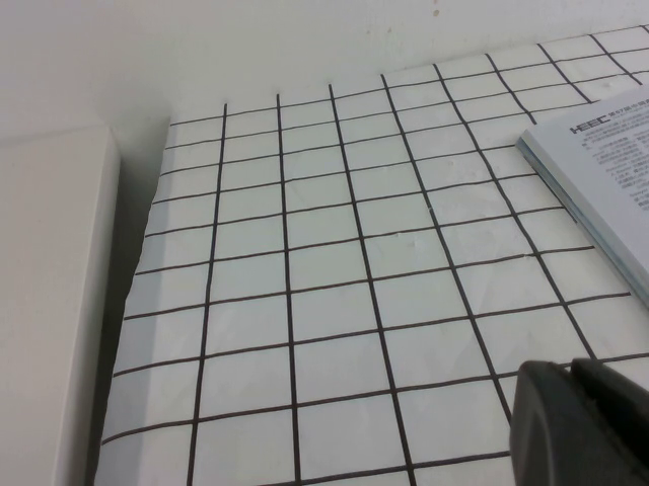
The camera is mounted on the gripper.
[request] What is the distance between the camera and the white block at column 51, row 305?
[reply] Depth: 371 mm.
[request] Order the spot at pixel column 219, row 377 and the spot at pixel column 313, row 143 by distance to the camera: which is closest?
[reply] Going with the spot at pixel column 219, row 377.
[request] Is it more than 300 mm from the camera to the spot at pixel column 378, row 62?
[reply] yes
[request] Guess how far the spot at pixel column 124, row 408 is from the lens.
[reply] It's about 308 mm away.
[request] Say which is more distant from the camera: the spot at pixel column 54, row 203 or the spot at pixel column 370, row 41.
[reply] The spot at pixel column 370, row 41 sits farther back.
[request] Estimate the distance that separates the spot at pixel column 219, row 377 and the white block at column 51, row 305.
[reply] The distance is about 128 mm.
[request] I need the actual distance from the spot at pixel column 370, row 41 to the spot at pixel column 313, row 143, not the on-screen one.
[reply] They're about 121 mm apart.
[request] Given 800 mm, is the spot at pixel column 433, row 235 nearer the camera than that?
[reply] yes
